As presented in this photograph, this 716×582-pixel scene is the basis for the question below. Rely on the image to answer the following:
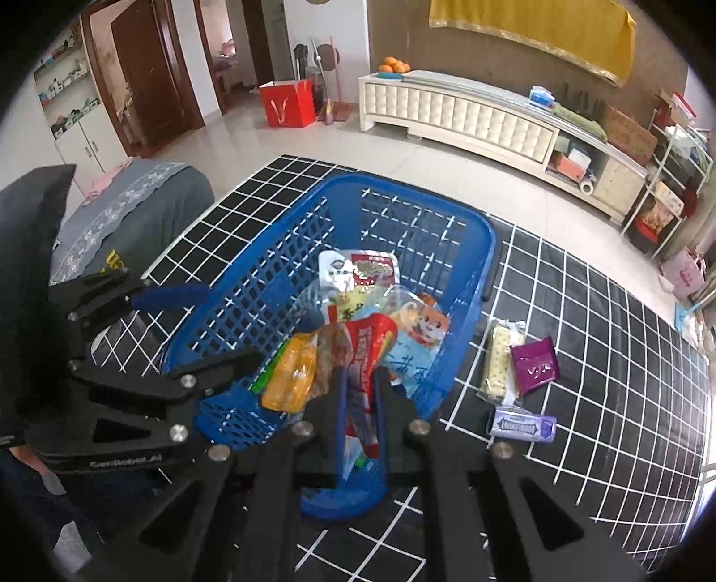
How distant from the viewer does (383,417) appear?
89 mm

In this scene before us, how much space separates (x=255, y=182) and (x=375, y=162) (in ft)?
3.281

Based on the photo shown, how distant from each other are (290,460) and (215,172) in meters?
1.883

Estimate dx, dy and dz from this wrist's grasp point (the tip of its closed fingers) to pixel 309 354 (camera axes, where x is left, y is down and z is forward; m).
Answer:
(0.048, 0.012, 0.127)

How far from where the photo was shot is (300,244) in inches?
10.32

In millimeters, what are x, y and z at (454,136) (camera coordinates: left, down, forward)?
(-545, -952, 1280)

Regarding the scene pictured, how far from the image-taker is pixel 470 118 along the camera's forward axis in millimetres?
1146

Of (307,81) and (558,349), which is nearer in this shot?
(558,349)

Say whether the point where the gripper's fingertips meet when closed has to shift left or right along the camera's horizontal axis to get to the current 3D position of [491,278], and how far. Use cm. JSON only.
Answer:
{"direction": "right", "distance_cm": 9.7}

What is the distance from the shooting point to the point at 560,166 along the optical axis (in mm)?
1051

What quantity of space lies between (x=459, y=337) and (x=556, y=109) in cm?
153.4

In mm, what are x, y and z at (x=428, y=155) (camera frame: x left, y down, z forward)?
(-386, -826, 1331)

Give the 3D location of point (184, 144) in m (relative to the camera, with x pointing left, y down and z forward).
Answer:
(1.667, -1.521, 1.892)

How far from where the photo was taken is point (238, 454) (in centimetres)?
7.1

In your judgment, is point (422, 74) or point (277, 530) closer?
point (277, 530)

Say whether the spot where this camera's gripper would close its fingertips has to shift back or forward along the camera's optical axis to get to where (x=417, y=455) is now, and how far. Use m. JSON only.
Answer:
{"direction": "back", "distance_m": 0.056}

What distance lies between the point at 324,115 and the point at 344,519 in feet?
7.090

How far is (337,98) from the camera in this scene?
1.698 m

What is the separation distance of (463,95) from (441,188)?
23.10 inches

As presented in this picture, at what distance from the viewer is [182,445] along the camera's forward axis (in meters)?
0.078

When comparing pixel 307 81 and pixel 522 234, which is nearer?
pixel 522 234

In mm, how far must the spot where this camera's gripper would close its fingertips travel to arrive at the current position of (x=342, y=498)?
77

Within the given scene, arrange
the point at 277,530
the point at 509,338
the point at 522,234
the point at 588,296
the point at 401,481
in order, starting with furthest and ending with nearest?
the point at 522,234, the point at 588,296, the point at 509,338, the point at 401,481, the point at 277,530

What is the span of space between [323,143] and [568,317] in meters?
1.645

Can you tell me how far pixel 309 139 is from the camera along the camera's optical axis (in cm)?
153.1

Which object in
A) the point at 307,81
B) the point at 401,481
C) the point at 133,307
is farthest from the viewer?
the point at 307,81

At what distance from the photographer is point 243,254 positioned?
20.7 cm
